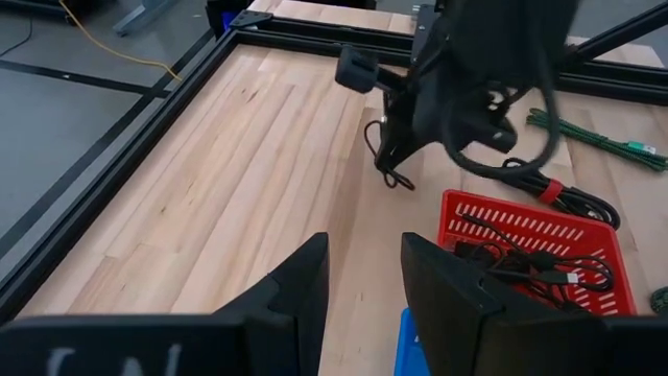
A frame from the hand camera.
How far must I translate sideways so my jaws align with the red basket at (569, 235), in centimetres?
20.6 centimetres to the right, roughly.
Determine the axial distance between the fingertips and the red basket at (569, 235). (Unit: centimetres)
18.4 centimetres or so.
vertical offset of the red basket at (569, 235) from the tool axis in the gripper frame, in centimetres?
It's 9.0 centimetres down.
